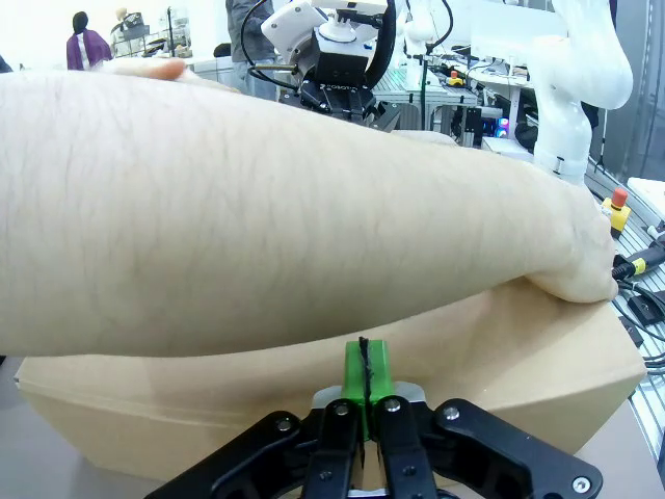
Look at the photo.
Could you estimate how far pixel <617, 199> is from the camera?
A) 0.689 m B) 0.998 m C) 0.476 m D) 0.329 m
A) 0.689 m
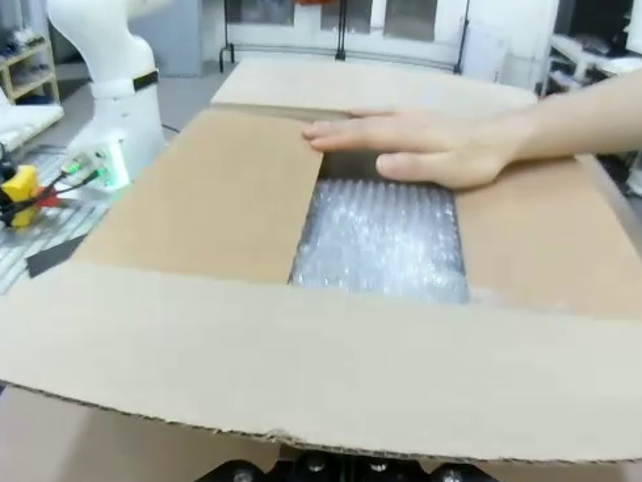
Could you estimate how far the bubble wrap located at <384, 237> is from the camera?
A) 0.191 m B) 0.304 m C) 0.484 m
B) 0.304 m
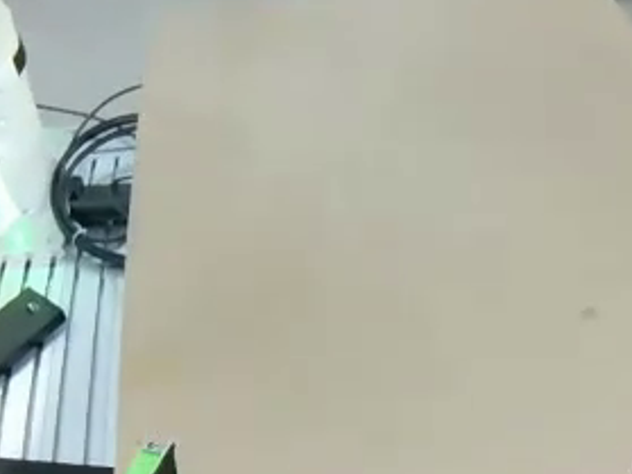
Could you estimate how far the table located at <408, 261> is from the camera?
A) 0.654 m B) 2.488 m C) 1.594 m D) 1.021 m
A) 0.654 m
